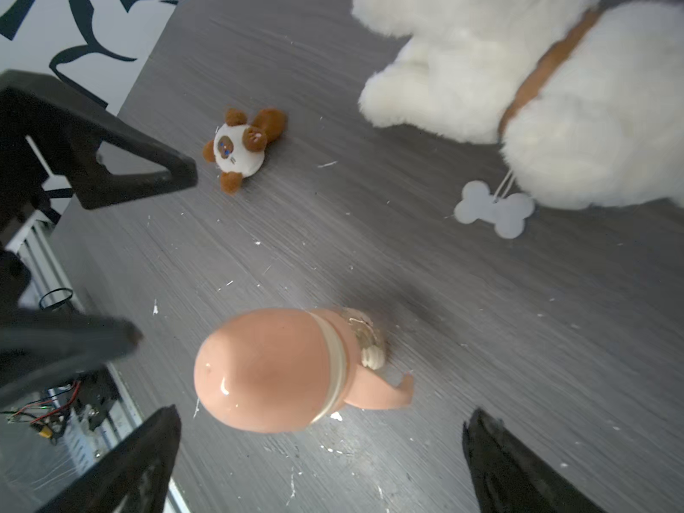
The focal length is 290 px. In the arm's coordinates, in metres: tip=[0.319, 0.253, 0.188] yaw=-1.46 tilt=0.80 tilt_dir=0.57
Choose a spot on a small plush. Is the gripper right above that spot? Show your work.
Small plush: at (241, 148)
Going straight down, the gripper lands at: (416, 368)
Offset right in the picture ≈ -0.175 m
Offset up in the picture ≈ 0.218 m
Picture right, in the arm's axes = (cos(yaw), sin(yaw)) = (cos(-1.46), sin(-1.46)) = (0.111, -0.994)
Picture up, in the arm's axes = (-sin(yaw), cos(yaw)) = (0.994, 0.111)
Move = offset right × picture right + offset up × picture up = -0.175 × (0.111, -0.994) + 0.218 × (0.994, 0.111) = (0.197, 0.198) m
Target = tip + move = (0.319, 0.253) + (0.197, 0.198) = (0.516, 0.451) m
Distance to move = √(0.197² + 0.198²) = 0.279 m
Lined up (within 0.02 m)? 0.279 ≥ 0.02, so no
